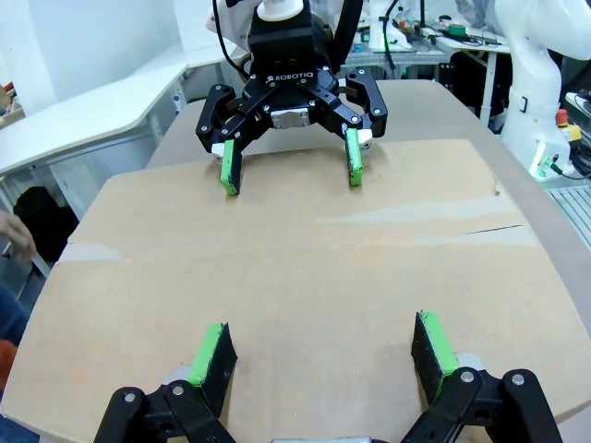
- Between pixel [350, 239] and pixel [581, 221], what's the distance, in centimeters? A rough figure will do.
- I'd say 60 cm.
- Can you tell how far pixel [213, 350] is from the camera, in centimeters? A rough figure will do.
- 12 cm.
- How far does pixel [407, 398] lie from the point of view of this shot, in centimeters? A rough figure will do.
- Around 12 cm.
